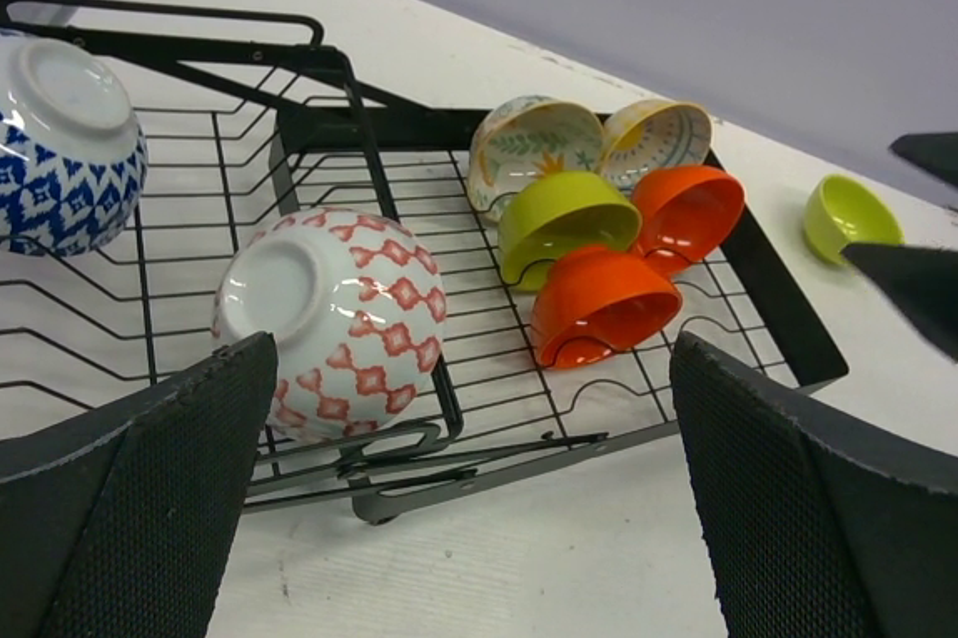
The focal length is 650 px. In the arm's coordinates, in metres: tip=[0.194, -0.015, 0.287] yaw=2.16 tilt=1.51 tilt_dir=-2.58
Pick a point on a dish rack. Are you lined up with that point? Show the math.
Dish rack: pixel (518, 418)
Where the gripper would land if lowered vertically: (292, 606)
Error right in the picture ≈ 0.129 m
Error up in the picture ≈ 0.125 m
Picture right, in the arm's axes = (cos(yaw), sin(yaw)) = (cos(2.16), sin(2.16)) = (-0.556, 0.831)
Picture up, in the arm's axes = (-sin(yaw), cos(yaw)) = (-0.831, -0.556)
Move = error right × picture right + error up × picture up = 0.129 × (-0.556, 0.831) + 0.125 × (-0.831, -0.556) = (-0.176, 0.038) m
Goal = tip + move = (0.194, -0.015) + (-0.176, 0.038) = (0.018, 0.023) m
Distance to move = √((-0.176)² + 0.038²) = 0.180 m
Lined up (within 0.02 m)? 0.180 ≥ 0.02, so no
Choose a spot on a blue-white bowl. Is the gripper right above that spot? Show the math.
Blue-white bowl: pixel (50, 142)
Where the gripper would land if lowered vertically: (292, 606)
Error right in the picture ≈ -0.148 m
Error up in the picture ≈ 0.137 m
Picture right, in the arm's axes = (cos(yaw), sin(yaw)) = (cos(2.16), sin(2.16)) = (-0.556, 0.831)
Picture up, in the arm's axes = (-sin(yaw), cos(yaw)) = (-0.831, -0.556)
Move = error right × picture right + error up × picture up = -0.148 × (-0.556, 0.831) + 0.137 × (-0.831, -0.556) = (-0.032, -0.199) m
Goal = tip + move = (0.194, -0.015) + (-0.032, -0.199) = (0.162, -0.214) m
Distance to move = √((-0.032)² + (-0.199)²) = 0.202 m
Lined up (within 0.02 m)? 0.202 ≥ 0.02, so no
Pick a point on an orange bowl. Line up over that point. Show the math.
Orange bowl: pixel (603, 301)
Where the gripper would land if lowered vertically: (292, 606)
Error right in the picture ≈ 0.148 m
Error up in the picture ≈ 0.166 m
Picture right, in the arm's axes = (cos(yaw), sin(yaw)) = (cos(2.16), sin(2.16)) = (-0.556, 0.831)
Picture up, in the arm's axes = (-sin(yaw), cos(yaw)) = (-0.831, -0.556)
Move = error right × picture right + error up × picture up = 0.148 × (-0.556, 0.831) + 0.166 × (-0.831, -0.556) = (-0.220, 0.031) m
Goal = tip + move = (0.194, -0.015) + (-0.220, 0.031) = (-0.026, 0.016) m
Distance to move = √((-0.220)² + 0.031²) = 0.222 m
Lined up before moving (within 0.02 m)? 0.222 ≥ 0.02, so no
